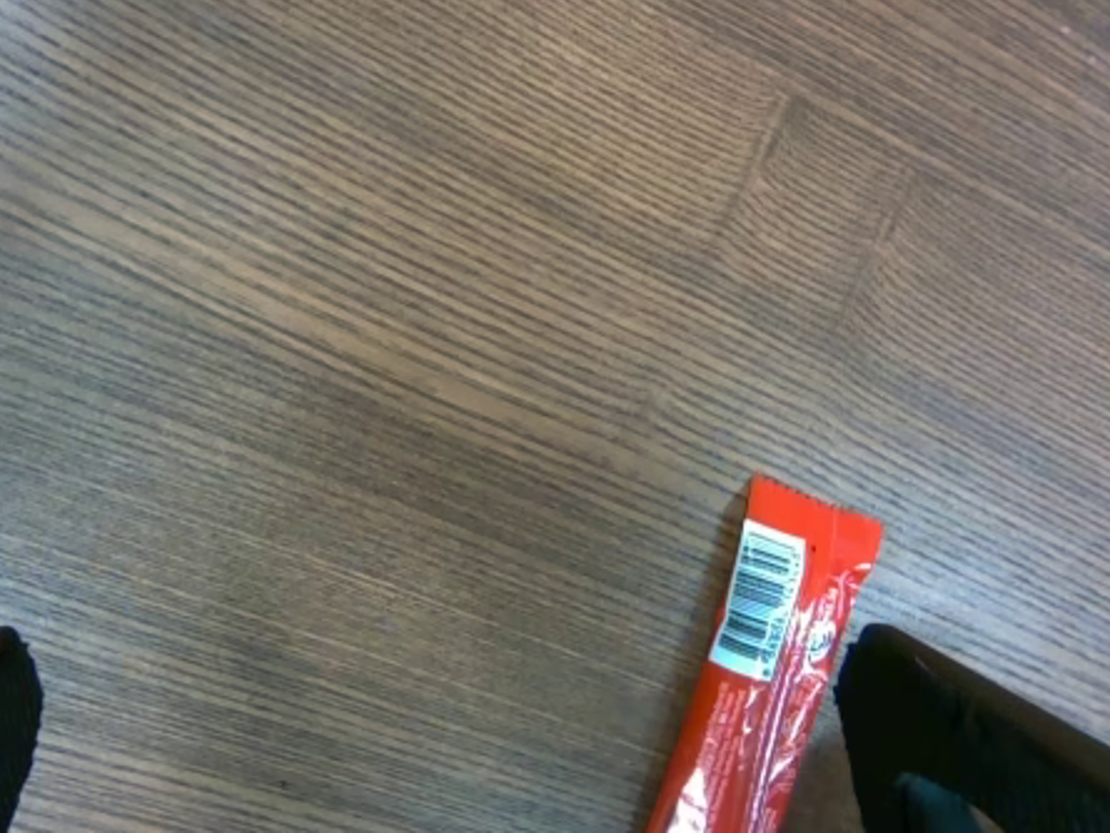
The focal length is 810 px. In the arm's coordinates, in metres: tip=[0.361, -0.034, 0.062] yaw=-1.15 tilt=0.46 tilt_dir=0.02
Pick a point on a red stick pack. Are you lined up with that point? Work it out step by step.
Red stick pack: pixel (809, 544)
Going straight down, the gripper lands at: (371, 537)
Offset right in the image ≈ 0.099 m
Offset up in the image ≈ -0.004 m
Image right, in the arm's axes = (cos(yaw), sin(yaw)) = (cos(-1.15), sin(-1.15)) = (0.408, -0.913)
Image up, in the arm's axes = (-sin(yaw), cos(yaw)) = (0.913, 0.408)
Move = offset right × image right + offset up × image up = 0.099 × (0.408, -0.913) + (-0.004) × (0.913, 0.408) = (0.037, -0.092) m
New position = tip + move = (0.361, -0.034) + (0.037, -0.092) = (0.398, -0.126) m
Distance to move = √(0.037² + (-0.092)²) = 0.099 m
Lined up (within 0.02 m)? 0.099 ≥ 0.02, so no
